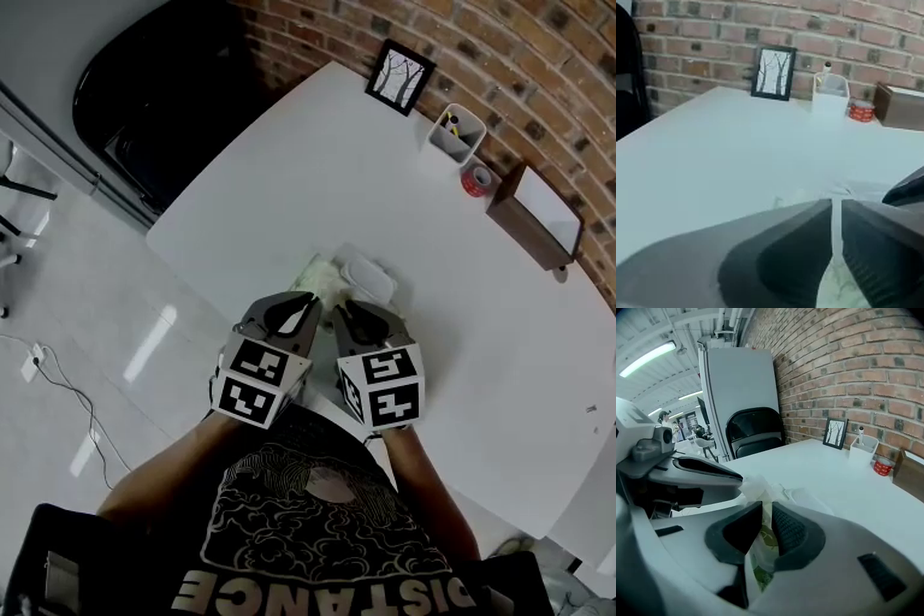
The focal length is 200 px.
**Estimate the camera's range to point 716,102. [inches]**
20

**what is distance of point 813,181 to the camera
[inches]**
11

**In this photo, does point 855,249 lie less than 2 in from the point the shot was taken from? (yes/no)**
No

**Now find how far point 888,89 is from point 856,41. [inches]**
7

